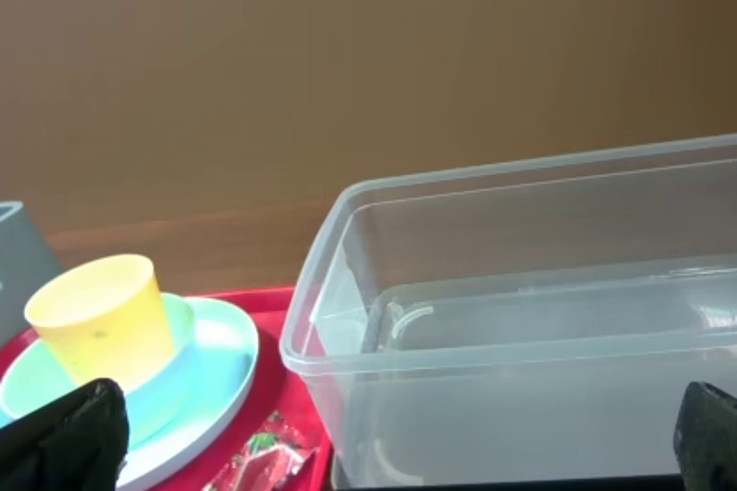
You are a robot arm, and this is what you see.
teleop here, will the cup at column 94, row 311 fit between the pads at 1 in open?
no

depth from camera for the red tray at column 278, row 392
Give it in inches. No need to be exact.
15 in, roughly.

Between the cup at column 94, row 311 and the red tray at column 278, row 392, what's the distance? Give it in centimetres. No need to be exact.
Approximately 12 cm.

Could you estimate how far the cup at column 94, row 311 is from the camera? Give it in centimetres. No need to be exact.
Its depth is about 33 cm.

